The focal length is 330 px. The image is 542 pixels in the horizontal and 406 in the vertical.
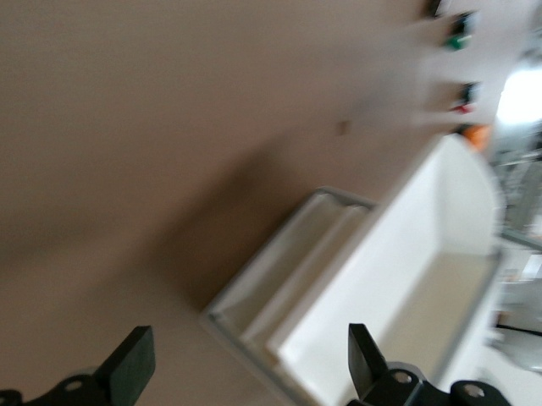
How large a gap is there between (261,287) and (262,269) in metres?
0.026

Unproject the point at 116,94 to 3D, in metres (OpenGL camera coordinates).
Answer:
(-0.143, 0.103, -0.297)

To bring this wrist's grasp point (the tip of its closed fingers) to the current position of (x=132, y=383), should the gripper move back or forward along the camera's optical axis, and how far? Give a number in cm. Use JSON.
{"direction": "back", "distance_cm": 3.6}

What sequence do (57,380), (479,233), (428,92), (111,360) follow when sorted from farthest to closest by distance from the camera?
(428,92)
(479,233)
(57,380)
(111,360)

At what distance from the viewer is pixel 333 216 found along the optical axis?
0.518 metres

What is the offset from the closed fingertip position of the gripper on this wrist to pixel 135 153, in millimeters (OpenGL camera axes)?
(-128, 115, -162)

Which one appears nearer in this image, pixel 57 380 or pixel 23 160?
pixel 23 160

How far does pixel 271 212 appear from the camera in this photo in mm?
500

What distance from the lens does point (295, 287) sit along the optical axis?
1.464ft

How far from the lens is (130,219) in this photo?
1.134 ft

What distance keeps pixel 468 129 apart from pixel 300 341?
0.910 metres

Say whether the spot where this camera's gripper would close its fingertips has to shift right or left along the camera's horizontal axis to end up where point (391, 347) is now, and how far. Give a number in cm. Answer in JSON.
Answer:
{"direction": "right", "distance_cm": 14.0}

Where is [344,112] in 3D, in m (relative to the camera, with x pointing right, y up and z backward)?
(0.118, 0.157, -0.547)

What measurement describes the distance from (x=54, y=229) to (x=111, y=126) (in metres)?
0.108

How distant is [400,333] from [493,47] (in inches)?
39.27

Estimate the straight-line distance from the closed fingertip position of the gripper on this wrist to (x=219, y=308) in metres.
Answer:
0.310

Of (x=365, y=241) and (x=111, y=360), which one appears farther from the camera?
(x=365, y=241)

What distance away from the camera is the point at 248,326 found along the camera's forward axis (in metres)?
0.425

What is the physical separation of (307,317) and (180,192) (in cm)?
20.5

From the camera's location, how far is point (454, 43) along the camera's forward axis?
726mm

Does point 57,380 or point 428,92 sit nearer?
point 57,380

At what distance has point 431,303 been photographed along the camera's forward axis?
378 millimetres

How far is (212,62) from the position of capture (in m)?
0.354

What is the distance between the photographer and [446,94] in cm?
83.2

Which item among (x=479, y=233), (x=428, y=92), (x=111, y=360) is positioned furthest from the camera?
(x=428, y=92)

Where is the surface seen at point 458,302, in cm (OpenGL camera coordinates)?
(20.7, -10.7, -36.5)

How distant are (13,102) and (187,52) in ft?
0.518
